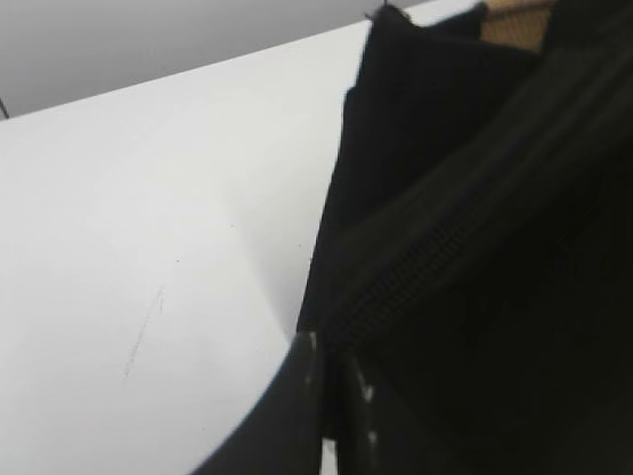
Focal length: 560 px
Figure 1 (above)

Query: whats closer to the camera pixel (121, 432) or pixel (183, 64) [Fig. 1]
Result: pixel (121, 432)
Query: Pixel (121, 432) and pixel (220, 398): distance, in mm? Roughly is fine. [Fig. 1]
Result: 49
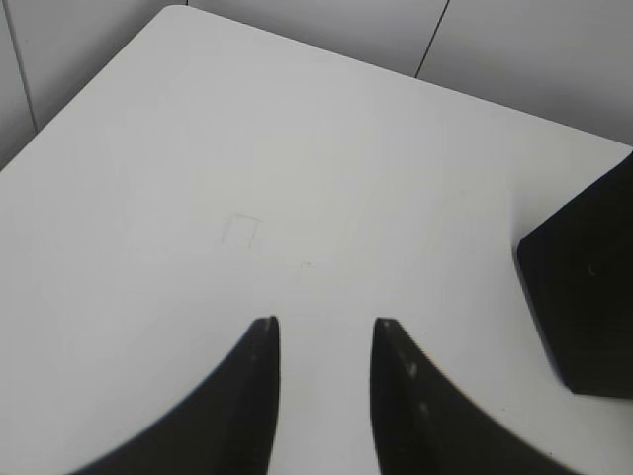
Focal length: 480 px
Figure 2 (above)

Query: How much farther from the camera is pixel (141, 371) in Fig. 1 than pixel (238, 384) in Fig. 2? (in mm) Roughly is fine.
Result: 215
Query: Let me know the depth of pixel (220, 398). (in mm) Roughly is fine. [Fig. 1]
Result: 288
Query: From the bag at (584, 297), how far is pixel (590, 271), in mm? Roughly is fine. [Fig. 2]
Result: 22
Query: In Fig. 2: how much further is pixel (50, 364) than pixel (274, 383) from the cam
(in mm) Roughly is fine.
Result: 228
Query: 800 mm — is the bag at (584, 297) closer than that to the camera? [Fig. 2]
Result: yes
